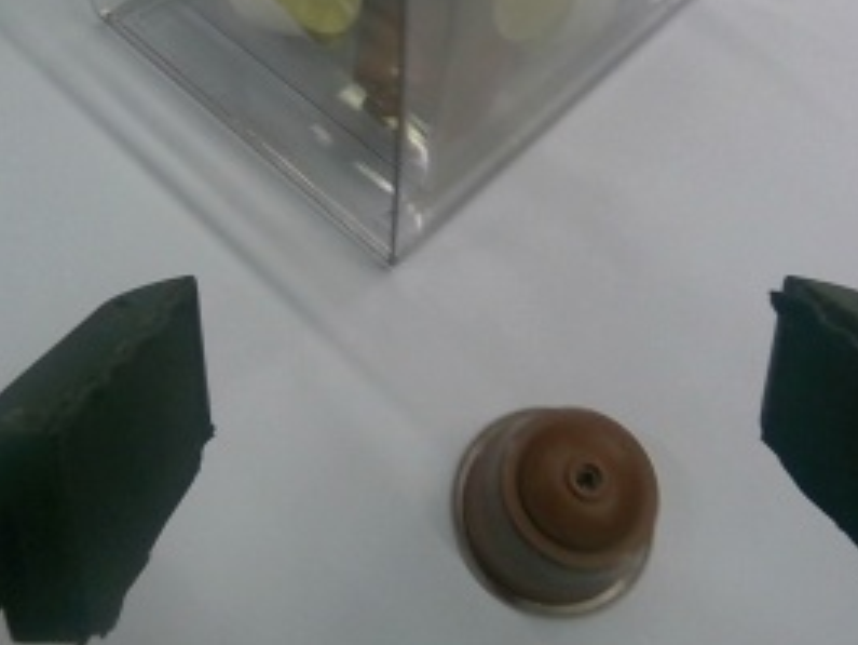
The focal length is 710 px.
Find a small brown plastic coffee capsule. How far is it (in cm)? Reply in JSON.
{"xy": [555, 491], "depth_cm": 15.7}
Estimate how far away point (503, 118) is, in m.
0.222
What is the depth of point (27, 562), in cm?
6.4
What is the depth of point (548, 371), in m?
0.207
